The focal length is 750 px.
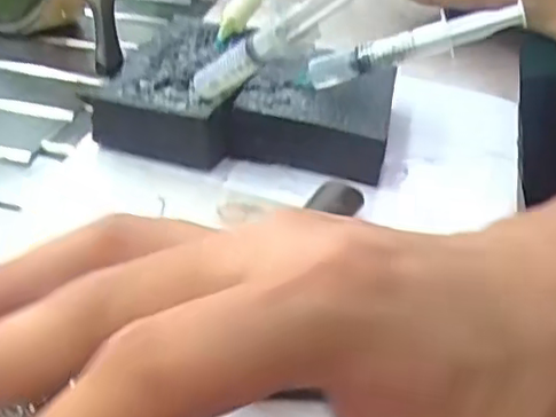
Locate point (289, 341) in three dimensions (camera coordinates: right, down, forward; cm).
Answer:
(0.2, 2.7, 15.0)

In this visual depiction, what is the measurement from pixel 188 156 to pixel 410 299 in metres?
0.272

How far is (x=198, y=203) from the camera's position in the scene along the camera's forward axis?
0.396 meters

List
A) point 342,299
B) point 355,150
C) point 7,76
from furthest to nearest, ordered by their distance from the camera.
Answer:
point 7,76
point 355,150
point 342,299

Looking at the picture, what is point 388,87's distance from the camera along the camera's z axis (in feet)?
1.383

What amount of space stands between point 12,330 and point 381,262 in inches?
3.23

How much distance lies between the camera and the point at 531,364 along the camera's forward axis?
0.172 m

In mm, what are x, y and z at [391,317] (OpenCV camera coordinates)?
(24, 23, 156)

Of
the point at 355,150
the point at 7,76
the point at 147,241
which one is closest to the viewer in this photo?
the point at 147,241

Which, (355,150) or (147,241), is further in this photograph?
(355,150)

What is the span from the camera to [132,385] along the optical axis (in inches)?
5.50

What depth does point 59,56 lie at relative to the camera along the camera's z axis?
684 mm

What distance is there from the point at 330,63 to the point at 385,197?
0.274 feet

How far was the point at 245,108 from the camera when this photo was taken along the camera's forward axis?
0.411 meters

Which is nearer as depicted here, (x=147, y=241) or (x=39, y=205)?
(x=147, y=241)

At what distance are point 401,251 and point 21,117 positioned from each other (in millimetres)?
475

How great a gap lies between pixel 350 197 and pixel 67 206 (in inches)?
7.36

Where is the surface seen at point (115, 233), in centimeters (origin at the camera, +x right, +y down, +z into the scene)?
(-4.2, 0.6, 19.1)

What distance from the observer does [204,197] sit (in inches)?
15.70

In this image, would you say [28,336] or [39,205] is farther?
[39,205]

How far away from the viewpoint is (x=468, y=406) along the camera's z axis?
162 mm

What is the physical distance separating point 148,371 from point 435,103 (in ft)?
1.367

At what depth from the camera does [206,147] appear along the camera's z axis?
0.412 metres
